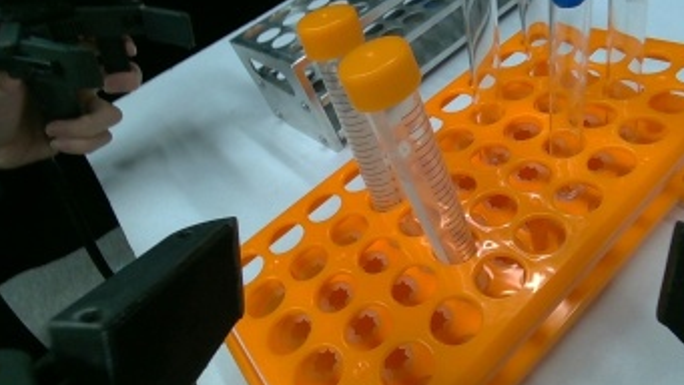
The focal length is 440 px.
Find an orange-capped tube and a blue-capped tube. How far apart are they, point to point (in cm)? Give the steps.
Orange-capped tube: pixel (380, 69), depth ~ 10.9 cm
Blue-capped tube: pixel (566, 125), depth ~ 18.0 cm
Difference across the image ~ 7.3 cm
Depth difference = 18.0 - 10.9 = 7.1 cm
Total distance = sqrt(difference across the image**2 + depth difference**2) = sqrt(7.3**2 + 7.1**2) = 10.2 cm
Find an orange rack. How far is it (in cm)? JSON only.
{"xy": [388, 341], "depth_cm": 14.9}
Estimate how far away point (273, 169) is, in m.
0.328
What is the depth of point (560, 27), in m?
0.155
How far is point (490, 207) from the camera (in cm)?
18.2
